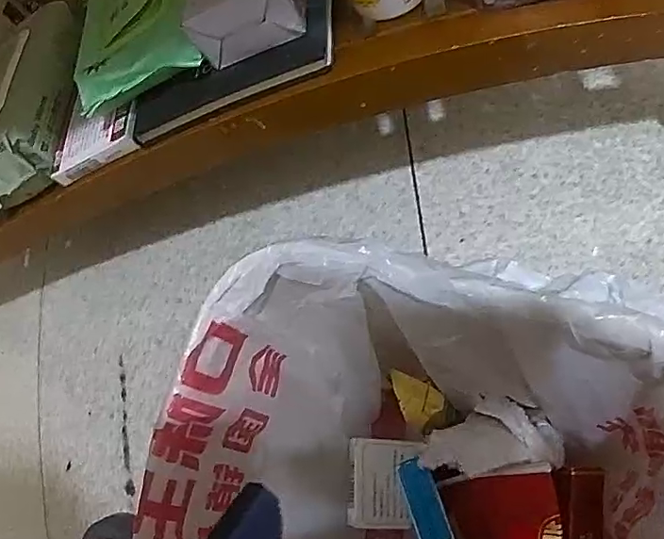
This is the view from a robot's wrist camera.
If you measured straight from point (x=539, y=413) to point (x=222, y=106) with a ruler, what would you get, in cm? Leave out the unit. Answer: 27.3
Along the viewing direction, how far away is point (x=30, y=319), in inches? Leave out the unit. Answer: 26.9
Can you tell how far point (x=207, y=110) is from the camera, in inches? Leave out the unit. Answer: 14.7
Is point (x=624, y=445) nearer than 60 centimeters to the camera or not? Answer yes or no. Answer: yes
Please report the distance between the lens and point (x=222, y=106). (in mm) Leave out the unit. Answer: 371
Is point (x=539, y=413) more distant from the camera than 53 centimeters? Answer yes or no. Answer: no
